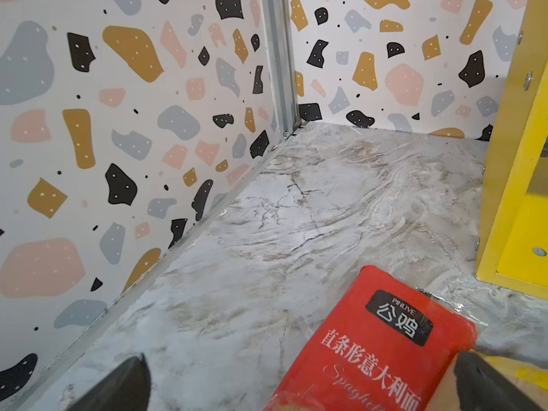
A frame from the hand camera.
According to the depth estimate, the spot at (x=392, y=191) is 340 mm from the camera.
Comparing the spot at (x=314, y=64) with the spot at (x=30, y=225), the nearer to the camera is the spot at (x=30, y=225).
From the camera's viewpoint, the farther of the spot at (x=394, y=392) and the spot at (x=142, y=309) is the spot at (x=142, y=309).
